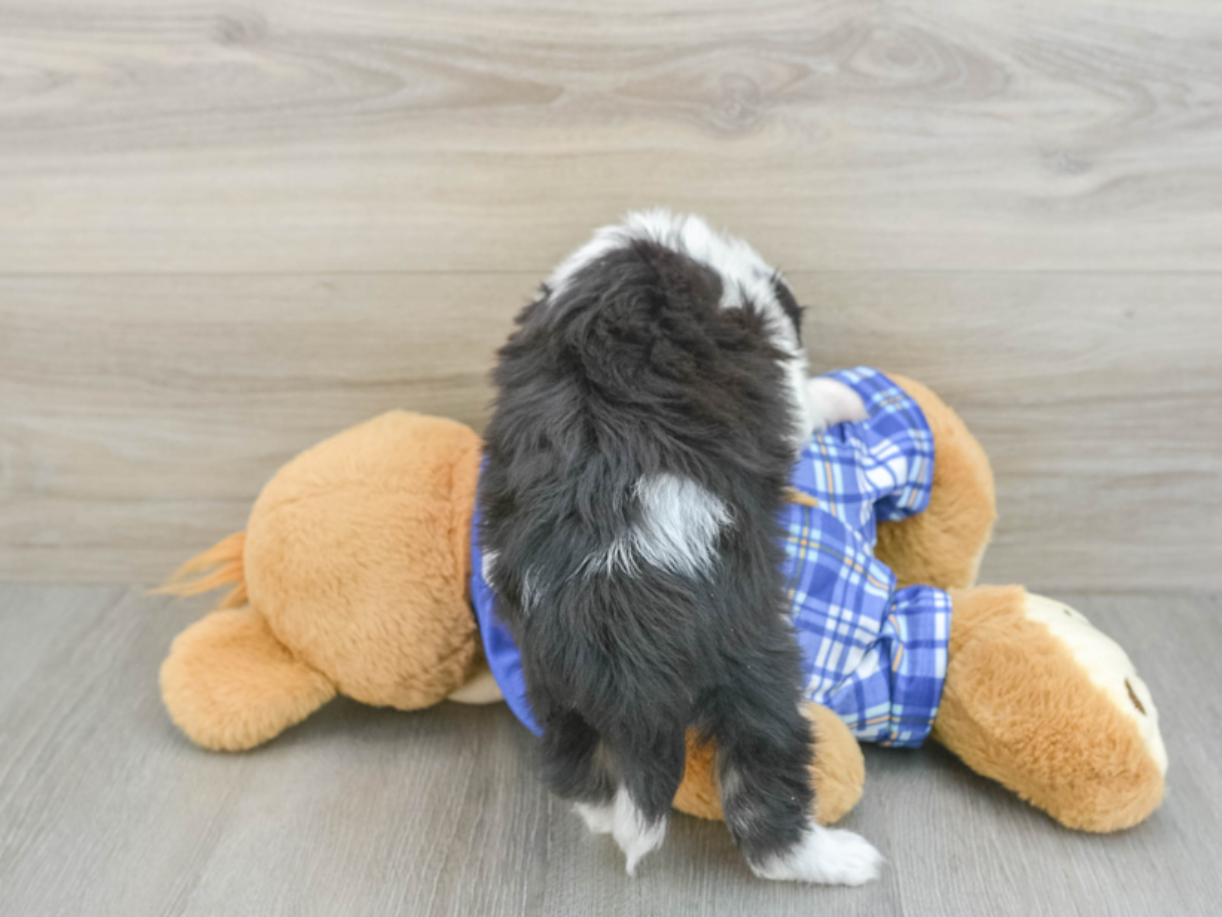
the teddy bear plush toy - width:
20.2 cm
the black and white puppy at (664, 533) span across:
10.5 cm
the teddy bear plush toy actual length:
41.9 cm
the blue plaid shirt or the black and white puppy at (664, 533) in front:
the black and white puppy
